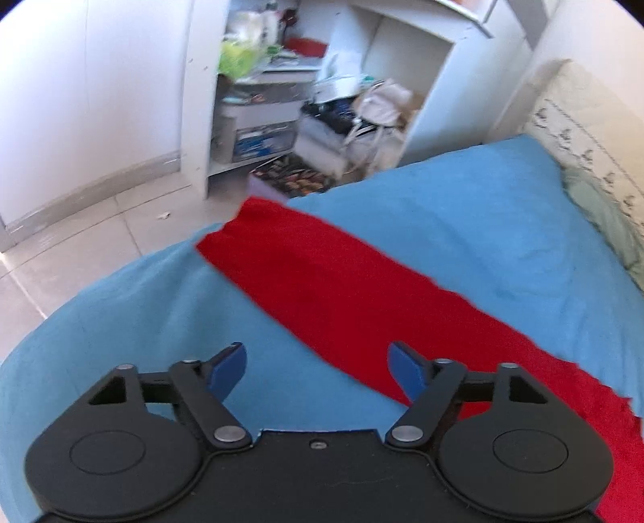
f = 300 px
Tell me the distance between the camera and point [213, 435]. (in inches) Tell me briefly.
The camera's distance to point [213, 435] comes out to 2.3 in.
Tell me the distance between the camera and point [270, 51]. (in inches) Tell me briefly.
The camera's distance to point [270, 51] comes out to 23.2 in.
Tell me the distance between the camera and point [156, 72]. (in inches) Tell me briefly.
The camera's distance to point [156, 72] comes out to 22.5 in.
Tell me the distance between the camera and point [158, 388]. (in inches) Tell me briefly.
The camera's distance to point [158, 388] comes out to 3.3 in.
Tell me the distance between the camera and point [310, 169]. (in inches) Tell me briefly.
The camera's distance to point [310, 169] comes out to 34.1 in.
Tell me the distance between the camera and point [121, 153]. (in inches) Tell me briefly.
The camera's distance to point [121, 153] comes out to 27.3 in.
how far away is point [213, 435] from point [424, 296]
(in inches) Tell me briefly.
Going straight from point [424, 296] to point [213, 435] covers 8.4 in.
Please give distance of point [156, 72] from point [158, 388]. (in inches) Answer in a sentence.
The vector from point [156, 72] to point [158, 388] has a length of 33.9 in.
